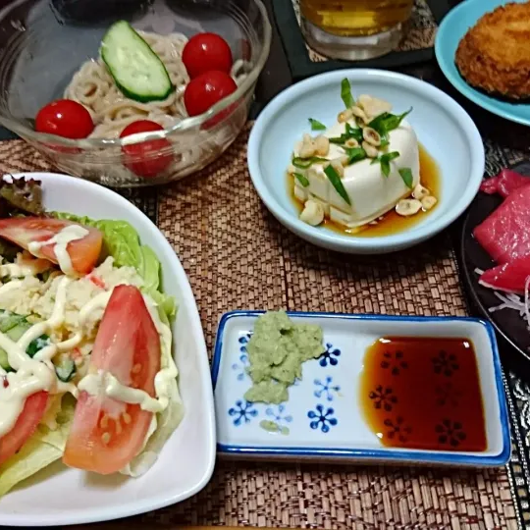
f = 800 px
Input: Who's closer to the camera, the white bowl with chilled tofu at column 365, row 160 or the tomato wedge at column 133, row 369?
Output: the tomato wedge
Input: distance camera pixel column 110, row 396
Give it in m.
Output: approximately 0.332 meters
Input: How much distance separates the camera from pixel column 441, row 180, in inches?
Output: approximately 19.0 inches
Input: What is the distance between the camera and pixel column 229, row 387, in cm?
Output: approximately 39.5 centimeters
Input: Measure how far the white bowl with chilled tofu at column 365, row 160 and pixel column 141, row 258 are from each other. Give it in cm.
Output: approximately 13.4 centimeters
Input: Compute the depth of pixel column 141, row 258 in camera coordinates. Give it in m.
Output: approximately 0.401 meters
